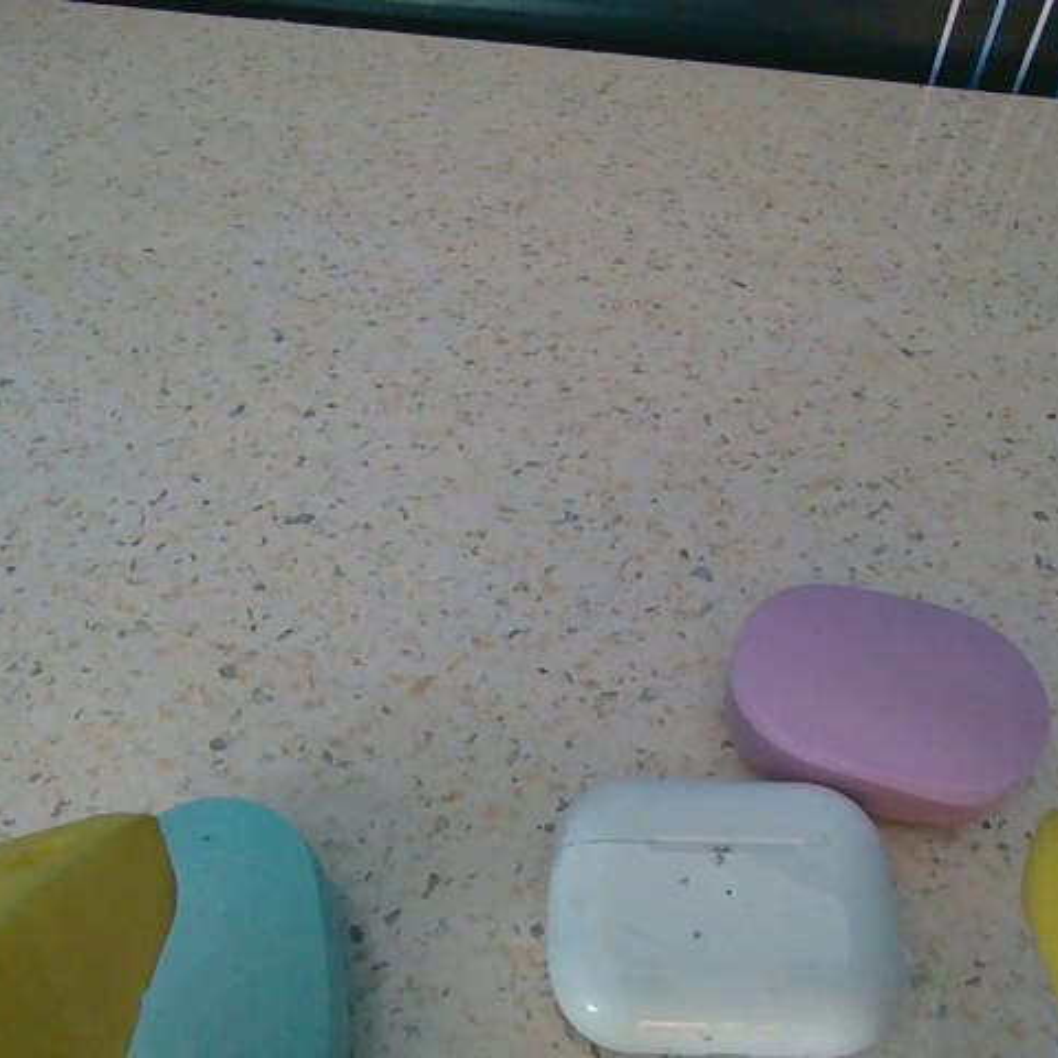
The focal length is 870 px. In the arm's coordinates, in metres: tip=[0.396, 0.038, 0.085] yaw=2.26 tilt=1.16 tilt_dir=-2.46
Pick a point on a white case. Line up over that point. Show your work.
White case: pixel (724, 915)
Going straight down, the gripper lands at: (585, 986)
Gap right in the image ≈ 0.022 m
Gap up in the image ≈ 0.009 m
Image right, in the arm's axes = (cos(yaw), sin(yaw)) = (cos(2.26), sin(2.26)) = (-0.636, 0.772)
Image up, in the arm's axes = (-sin(yaw), cos(yaw)) = (-0.772, -0.636)
Move = gap right * image right + gap up * image up = 0.022 * (-0.636, 0.772) + 0.009 * (-0.772, -0.636) = (-0.021, 0.011) m
Goal = tip + move = (0.396, 0.038) + (-0.021, 0.011) = (0.375, 0.049) m
Distance to move = sqrt((-0.021)^2 + 0.011^2) = 0.024 m
Already lined up (within 0.02 m)? 0.024 >= 0.02, so no
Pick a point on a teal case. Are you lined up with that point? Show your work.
Teal case: pixel (247, 948)
Going straight down, the gripper lands at: (585, 986)
Gap right in the image ≈ -0.054 m
Gap up in the image ≈ 0.004 m
Image right, in the arm's axes = (cos(yaw), sin(yaw)) = (cos(2.26), sin(2.26)) = (-0.636, 0.772)
Image up, in the arm's axes = (-sin(yaw), cos(yaw)) = (-0.772, -0.636)
Move = gap right * image right + gap up * image up = -0.054 * (-0.636, 0.772) + 0.004 * (-0.772, -0.636) = (0.031, -0.044) m
Goal = tip + move = (0.396, 0.038) + (0.031, -0.044) = (0.427, -0.006) m
Distance to move = sqrt(0.031^2 + (-0.044)^2) = 0.054 m
Lined up (within 0.02 m)? 0.054 >= 0.02, so no
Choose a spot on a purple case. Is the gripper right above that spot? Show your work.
Purple case: pixel (889, 702)
Going straight down, the gripper lands at: (585, 986)
Gap right in the image ≈ 0.056 m
Gap up in the image ≈ 0.046 m
Image right, in the arm's axes = (cos(yaw), sin(yaw)) = (cos(2.26), sin(2.26)) = (-0.636, 0.772)
Image up, in the arm's axes = (-sin(yaw), cos(yaw)) = (-0.772, -0.636)
Move = gap right * image right + gap up * image up = 0.056 * (-0.636, 0.772) + 0.046 * (-0.772, -0.636) = (-0.071, 0.014) m
Goal = tip + move = (0.396, 0.038) + (-0.071, 0.014) = (0.325, 0.052) m
Distance to move = sqrt((-0.071)^2 + 0.014^2) = 0.072 m
Lined up (within 0.02 m)? 0.072 >= 0.02, so no
